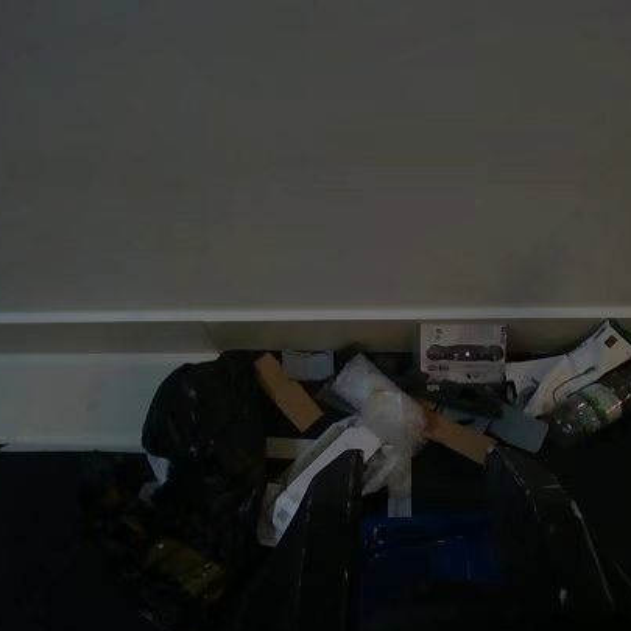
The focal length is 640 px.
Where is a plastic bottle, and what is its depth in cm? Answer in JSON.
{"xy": [630, 385], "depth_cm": 80.3}
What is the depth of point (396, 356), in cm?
88.2
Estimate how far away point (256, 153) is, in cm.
60.3
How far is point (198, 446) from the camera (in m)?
0.772
